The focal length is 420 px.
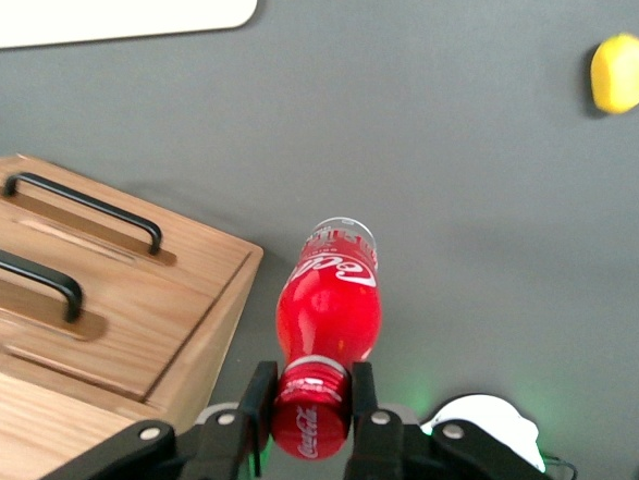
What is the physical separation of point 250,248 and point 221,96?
0.196 metres

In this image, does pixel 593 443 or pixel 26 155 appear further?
pixel 593 443

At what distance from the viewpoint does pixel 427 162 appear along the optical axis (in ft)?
1.726

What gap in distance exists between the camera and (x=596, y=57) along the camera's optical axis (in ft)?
1.483

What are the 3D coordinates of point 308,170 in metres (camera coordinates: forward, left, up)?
(0.541, 0.014, 0.089)

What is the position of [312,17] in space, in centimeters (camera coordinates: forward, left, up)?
(47.9, 0.7, 25.4)

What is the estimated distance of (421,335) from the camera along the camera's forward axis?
0.612m

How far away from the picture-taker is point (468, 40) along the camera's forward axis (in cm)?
47.5

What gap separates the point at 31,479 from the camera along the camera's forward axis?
284mm

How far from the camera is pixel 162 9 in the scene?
0.486 m

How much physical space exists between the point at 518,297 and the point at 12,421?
56.9cm

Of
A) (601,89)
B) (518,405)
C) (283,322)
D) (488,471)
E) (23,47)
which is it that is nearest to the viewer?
(488,471)

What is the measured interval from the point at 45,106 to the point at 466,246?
0.574m

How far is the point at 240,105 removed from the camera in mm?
520

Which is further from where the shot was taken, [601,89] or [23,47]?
[23,47]

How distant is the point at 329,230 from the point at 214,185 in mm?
321

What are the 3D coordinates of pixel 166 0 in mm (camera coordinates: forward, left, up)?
(483, 175, 274)

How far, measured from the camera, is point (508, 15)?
0.463m

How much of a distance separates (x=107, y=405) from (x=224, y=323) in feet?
0.589

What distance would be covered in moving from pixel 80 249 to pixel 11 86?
28.5cm

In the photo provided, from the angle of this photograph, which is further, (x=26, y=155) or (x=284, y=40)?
(x=26, y=155)

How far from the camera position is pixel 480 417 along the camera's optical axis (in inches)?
23.90

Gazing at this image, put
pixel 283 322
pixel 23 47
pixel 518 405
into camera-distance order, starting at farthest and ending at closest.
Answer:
pixel 518 405 → pixel 23 47 → pixel 283 322
